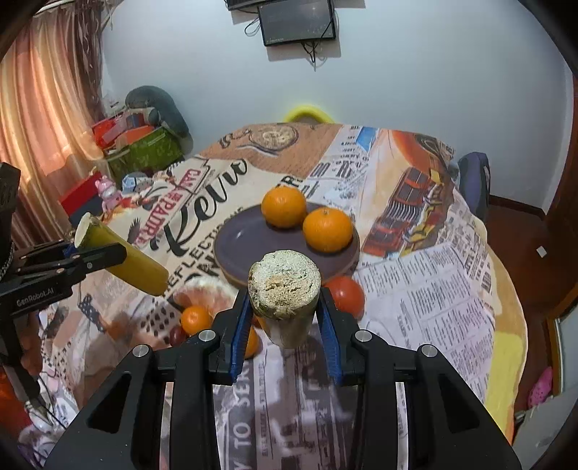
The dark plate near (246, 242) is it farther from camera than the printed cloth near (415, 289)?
yes
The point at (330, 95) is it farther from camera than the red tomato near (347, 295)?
yes
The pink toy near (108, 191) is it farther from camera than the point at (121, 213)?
yes
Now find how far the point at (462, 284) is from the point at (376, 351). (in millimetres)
242 millimetres
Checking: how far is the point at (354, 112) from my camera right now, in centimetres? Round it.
109 centimetres
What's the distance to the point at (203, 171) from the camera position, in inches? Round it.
20 inches
